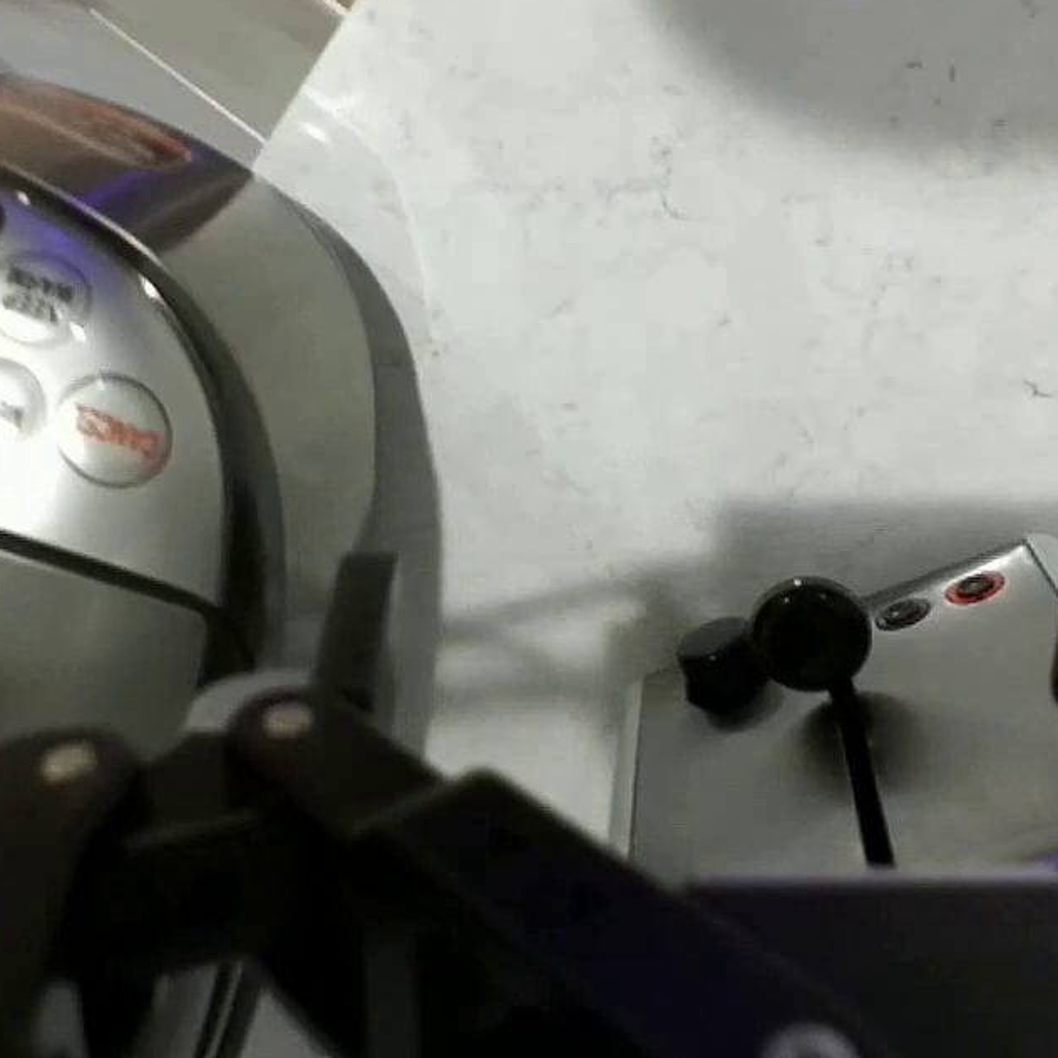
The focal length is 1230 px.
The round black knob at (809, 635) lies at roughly 335 millimeters from the camera.
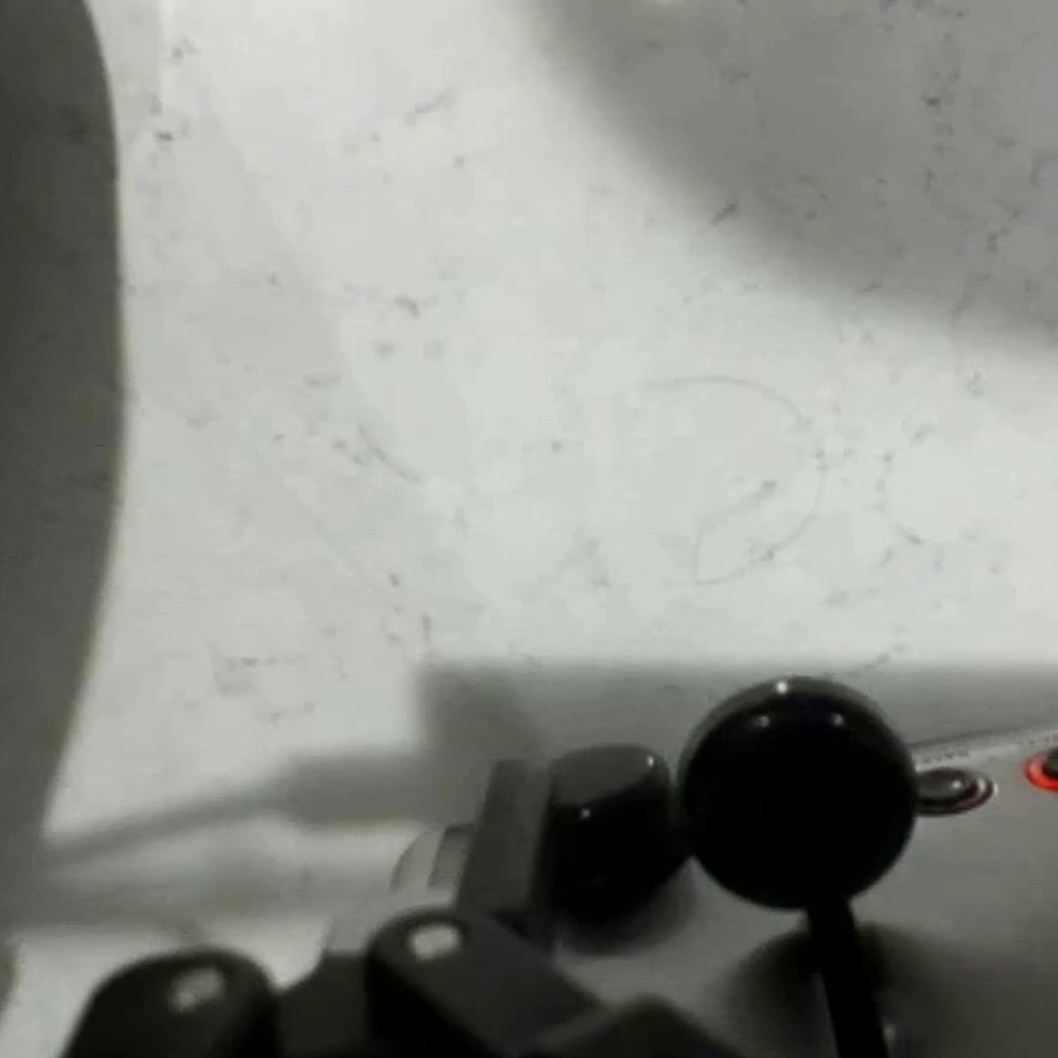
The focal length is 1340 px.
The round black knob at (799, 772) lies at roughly 167 millimeters from the camera.
